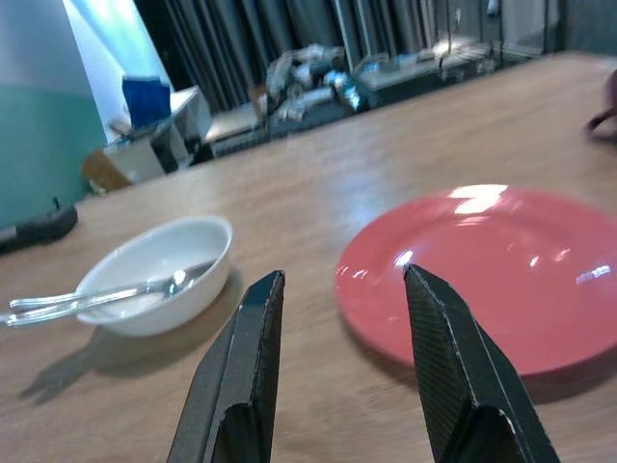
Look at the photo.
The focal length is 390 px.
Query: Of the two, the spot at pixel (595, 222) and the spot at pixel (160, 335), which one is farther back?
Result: spot at pixel (160, 335)
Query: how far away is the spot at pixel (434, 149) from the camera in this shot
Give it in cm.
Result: 50.0
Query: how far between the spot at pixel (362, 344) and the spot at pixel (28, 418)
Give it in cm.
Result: 27.1
